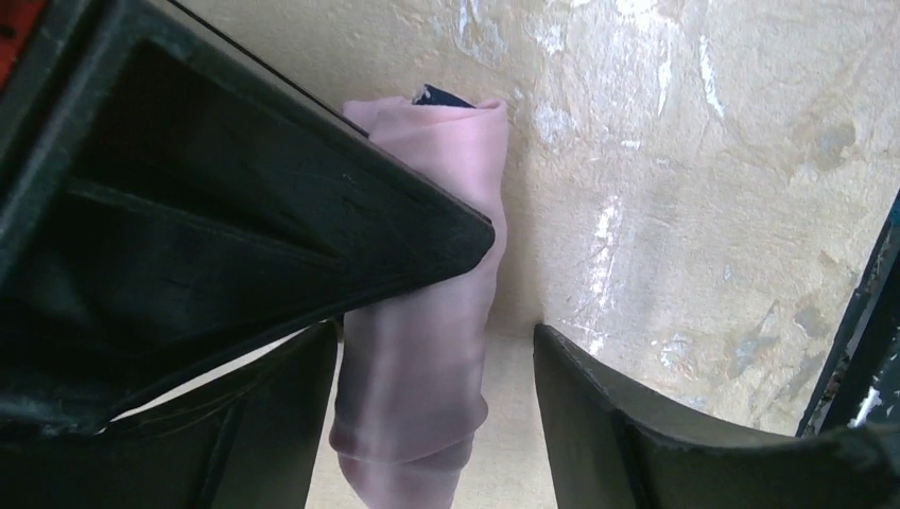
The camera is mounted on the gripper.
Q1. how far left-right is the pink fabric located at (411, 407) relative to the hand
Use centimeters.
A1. Maybe 0.4 centimeters to the left.

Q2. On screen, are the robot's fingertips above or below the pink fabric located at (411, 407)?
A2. The robot's fingertips appear above the pink fabric located at (411, 407) in the photo.

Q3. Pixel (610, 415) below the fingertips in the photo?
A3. Yes.

